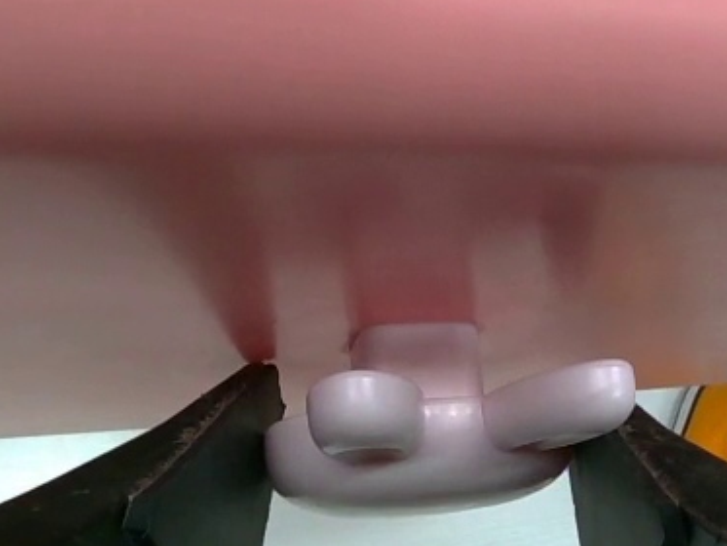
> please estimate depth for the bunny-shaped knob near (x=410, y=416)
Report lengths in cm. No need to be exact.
That's 11 cm.
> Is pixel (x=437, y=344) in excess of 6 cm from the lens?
Yep.
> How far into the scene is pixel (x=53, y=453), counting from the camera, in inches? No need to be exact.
Its depth is about 19 in.
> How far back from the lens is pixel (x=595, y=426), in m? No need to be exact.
0.11 m.
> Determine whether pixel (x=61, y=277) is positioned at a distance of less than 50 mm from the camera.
Nope.
